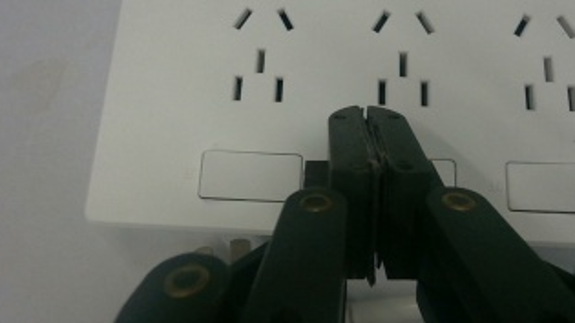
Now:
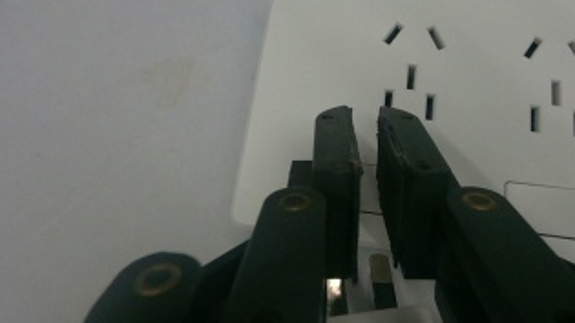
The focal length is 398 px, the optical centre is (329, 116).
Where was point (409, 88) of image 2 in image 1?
[259, 72]
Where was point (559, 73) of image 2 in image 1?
[407, 45]
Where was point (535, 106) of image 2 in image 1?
[383, 79]
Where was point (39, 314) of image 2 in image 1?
out of view
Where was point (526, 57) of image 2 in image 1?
[375, 31]
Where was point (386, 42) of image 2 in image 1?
[236, 28]
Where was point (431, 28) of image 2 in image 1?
[281, 10]
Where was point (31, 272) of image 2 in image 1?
out of view
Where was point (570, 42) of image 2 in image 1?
[418, 13]
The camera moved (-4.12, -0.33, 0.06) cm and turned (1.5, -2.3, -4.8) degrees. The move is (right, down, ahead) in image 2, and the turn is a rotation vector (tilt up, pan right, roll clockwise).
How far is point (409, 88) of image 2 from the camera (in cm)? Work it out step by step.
Same point in image 1: (259, 72)
Lens distortion: small
Corrected for the turn = (259, 72) rotated by (-1.5, 2.3, 4.8) degrees = (279, 78)
Parallax in x = 279 - 409 = -130 px
Pixels from centre = 279 - 329 = -50 px
Depth = (focal length * move right - pixels from centre * move ahead) / parallax = (398 * (-4.12) - (-50) * 0.06) / (-130) = (-1639.76 - (-3)) / (-130) = -1636.76 / (-130) = 12.6 cm
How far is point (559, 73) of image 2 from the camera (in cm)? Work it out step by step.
Same point in image 1: (407, 45)
Lens distortion: small
Corrected for the turn = (407, 45) rotated by (-1.5, 2.3, 4.8) degrees = (429, 63)
Parallax in x = 429 - 559 = -130 px
Pixels from centre = 429 - 329 = 100 px
Depth = (focal length * move right - pixels from centre * move ahead) / parallax = (398 * (-4.12) - 100 * 0.06) / (-130) = (-1639.76 - 6) / (-130) = -1645.76 / (-130) = 12.7 cm
